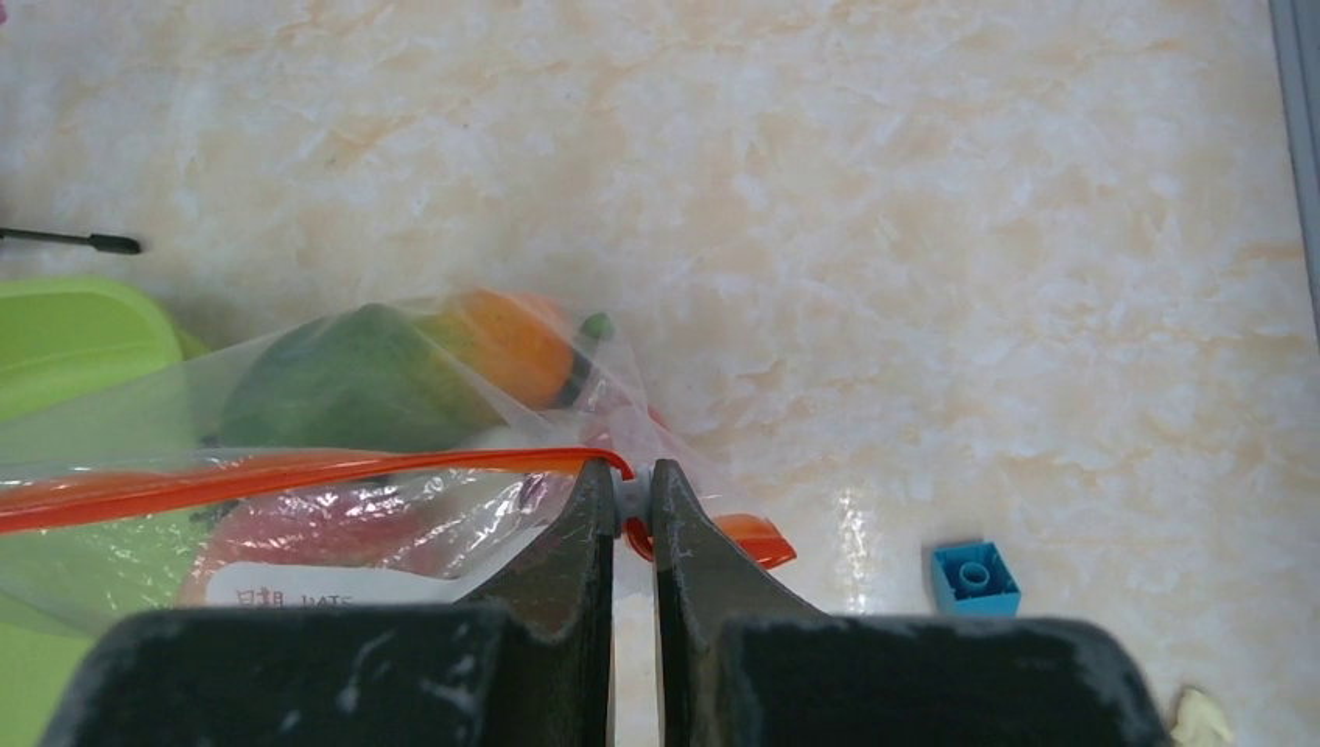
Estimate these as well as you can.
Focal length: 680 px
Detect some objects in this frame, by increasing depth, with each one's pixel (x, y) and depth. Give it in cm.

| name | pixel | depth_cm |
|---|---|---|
| green toy vegetable | [363, 378] | 19.7 |
| blue toy brick | [973, 578] | 33.5 |
| green plastic bin | [61, 340] | 37.1 |
| black thin stick | [101, 243] | 40.1 |

